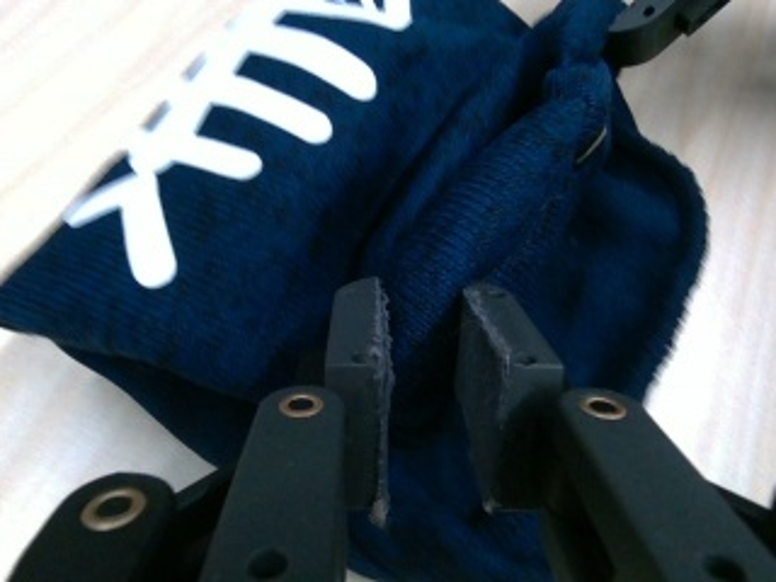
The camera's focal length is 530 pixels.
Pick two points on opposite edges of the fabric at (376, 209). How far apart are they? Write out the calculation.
True size ≈ 15.8 cm
Opposite edges: (188, 81), (642, 392)
Size in the image = √((642 − 188)² + (392 − 81)²) = 550 px
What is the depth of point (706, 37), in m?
0.264
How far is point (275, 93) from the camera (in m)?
0.127
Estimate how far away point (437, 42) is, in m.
0.144
